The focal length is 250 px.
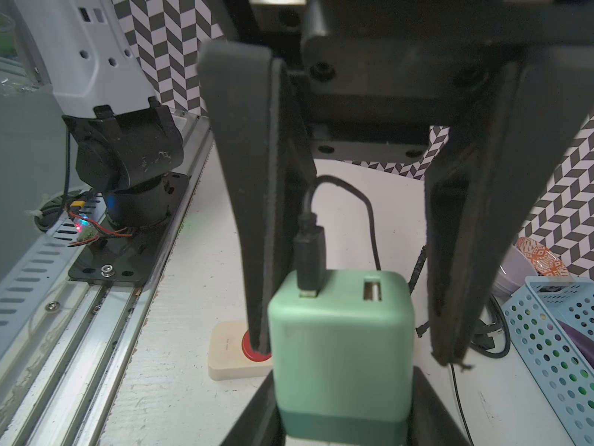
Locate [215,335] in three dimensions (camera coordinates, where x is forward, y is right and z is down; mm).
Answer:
(263, -82, 109)

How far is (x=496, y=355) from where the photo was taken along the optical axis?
341 millimetres

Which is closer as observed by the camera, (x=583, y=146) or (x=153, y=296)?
(x=153, y=296)

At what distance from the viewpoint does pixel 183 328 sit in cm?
28.6

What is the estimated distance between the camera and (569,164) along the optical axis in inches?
19.00

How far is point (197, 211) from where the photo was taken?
40.6 cm

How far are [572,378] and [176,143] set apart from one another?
1.878 feet

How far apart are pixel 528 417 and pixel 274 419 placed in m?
0.43

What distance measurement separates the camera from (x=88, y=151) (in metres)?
0.26

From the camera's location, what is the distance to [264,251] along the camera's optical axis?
2.74 inches

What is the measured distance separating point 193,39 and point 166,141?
37.2cm

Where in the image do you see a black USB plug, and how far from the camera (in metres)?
(310, 255), 0.073 metres

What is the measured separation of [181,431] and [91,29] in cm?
32.2

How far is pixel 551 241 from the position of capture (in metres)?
0.49

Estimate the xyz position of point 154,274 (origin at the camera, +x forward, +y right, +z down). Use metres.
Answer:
(0.321, -0.170, 0.060)

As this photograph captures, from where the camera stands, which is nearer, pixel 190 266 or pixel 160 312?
pixel 160 312

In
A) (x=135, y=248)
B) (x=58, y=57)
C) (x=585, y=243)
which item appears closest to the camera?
(x=58, y=57)

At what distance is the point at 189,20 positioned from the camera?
52.6 cm
